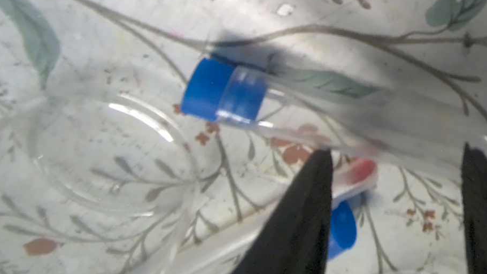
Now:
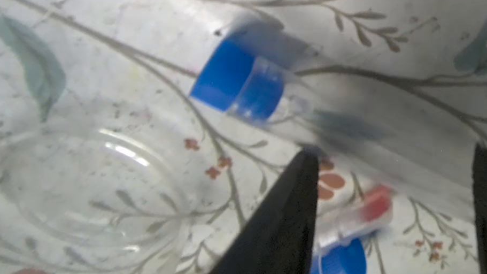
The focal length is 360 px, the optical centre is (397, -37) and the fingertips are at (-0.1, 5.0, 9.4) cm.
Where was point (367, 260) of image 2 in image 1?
[359, 228]
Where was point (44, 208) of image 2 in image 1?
[51, 176]
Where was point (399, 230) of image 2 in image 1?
[389, 198]
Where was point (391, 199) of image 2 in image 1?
[376, 163]
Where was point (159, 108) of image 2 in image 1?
[146, 74]
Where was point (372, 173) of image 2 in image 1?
[356, 140]
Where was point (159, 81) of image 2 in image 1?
[144, 45]
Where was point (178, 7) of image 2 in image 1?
out of view
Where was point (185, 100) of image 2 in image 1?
[170, 65]
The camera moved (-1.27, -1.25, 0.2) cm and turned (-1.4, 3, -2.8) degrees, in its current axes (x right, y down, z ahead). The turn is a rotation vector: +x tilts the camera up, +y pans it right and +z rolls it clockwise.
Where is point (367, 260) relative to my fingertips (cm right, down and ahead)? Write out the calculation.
Same point in image 1: (359, 228)
Lens distortion: small
With the camera's turn undone = (359, 228) rotated by (1.4, -3, 2.8) degrees = (328, 214)
Disparity in y = 214 - 260 = -46 px
Pixels from centre = 214 - (-37) = 251 px
Depth = (focal length × move down - pixels from centre × move ahead) / disparity = (360 × (-1.25) - 251 × 0.2) / (-46) = (-450 - 50.2) / (-46) = -500.2 / (-46) = 10.9 cm
Right of the camera ≈ -0.9 cm
Down from the camera ≈ 8.4 cm
From the fingertips = (right, down, depth) - fingertips = (-0.9, 8.4, 10.9) - (-0.1, 5.0, 9.4) = (-0.8, 3.4, 1.5) cm
Would closing now pinch that exact spot? no
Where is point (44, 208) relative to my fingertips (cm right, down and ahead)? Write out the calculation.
Same point in image 1: (51, 176)
Lens distortion: small
With the camera's turn undone = (51, 176) rotated by (1.4, -3, 2.8) degrees = (8, 157)
Disparity in y = 157 - 208 = -51 px
Pixels from centre = 157 - (-37) = 194 px
Depth = (focal length × move down - pixels from centre × move ahead) / disparity = (360 × (-1.25) - 194 × 0.2) / (-51) = (-450 - 38.8) / (-51) = -488.8 / (-51) = 9.6 cm
Right of the camera ≈ -9.4 cm
Down from the camera ≈ 6.2 cm
From the fingertips = (right, down, depth) - fingertips = (-9.4, 6.2, 9.6) - (-0.1, 5.0, 9.4) = (-9.3, 1.2, 0.2) cm
Would closing now pinch that exact spot? no
